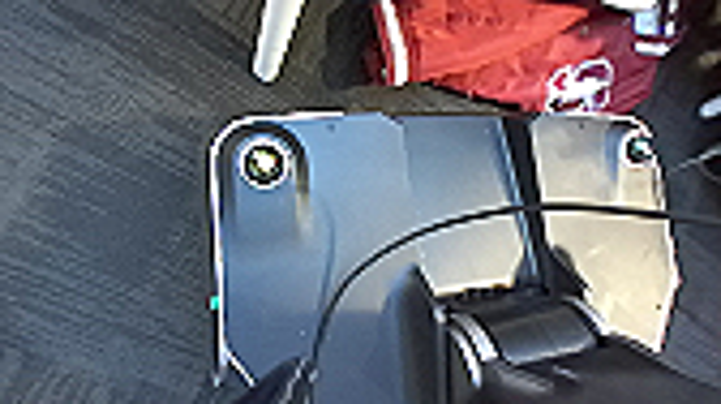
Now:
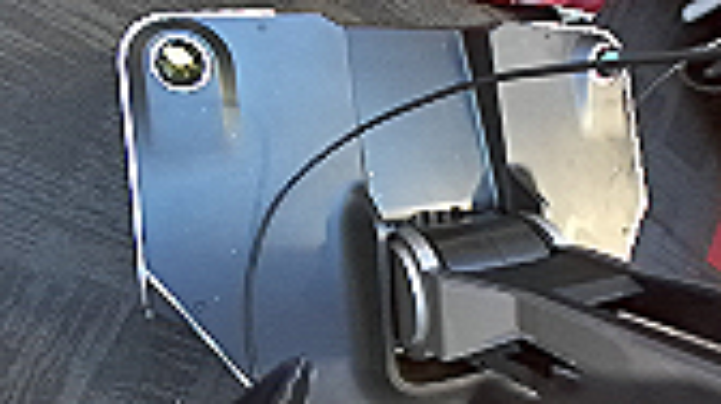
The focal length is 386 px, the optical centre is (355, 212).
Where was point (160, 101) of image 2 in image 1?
[246, 198]
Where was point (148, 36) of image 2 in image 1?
[238, 139]
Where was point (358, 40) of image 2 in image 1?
[410, 130]
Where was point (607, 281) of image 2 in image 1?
[658, 379]
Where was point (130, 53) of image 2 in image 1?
[221, 156]
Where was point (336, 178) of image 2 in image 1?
[394, 260]
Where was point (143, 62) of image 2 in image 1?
[233, 164]
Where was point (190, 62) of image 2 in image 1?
[272, 162]
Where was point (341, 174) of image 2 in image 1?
[398, 256]
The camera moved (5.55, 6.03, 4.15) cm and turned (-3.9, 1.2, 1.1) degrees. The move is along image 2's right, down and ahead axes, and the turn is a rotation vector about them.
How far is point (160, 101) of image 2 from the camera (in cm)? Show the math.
Match in image 1: (246, 198)
Lens distortion: small
With the camera's turn undone = (246, 198) rotated by (3.9, -1.2, -1.1) degrees = (236, 174)
Shift in x = 236 − 160 = 76 px
Pixels from centre = 236 − 355 = -119 px
Depth = (focal length × move right − pixels from centre × move ahead) / shift = (386 × 5.55 − (-119) × 4.15) / 76 = (2142.3 − (-493.85)) / 76 = 2636.15 / 76 = 34.7 cm
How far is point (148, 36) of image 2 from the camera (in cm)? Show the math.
Match in image 1: (238, 139)
Lens distortion: small
With the camera's turn undone = (238, 139) rotated by (3.9, -1.2, -1.1) degrees = (226, 113)
Shift in x = 226 − 148 = 78 px
Pixels from centre = 226 − 355 = -129 px
Depth = (focal length × move right − pixels from centre × move ahead) / shift = (386 × 5.55 − (-129) × 4.15) / 78 = (2142.3 − (-535.35)) / 78 = 2677.65 / 78 = 34.3 cm
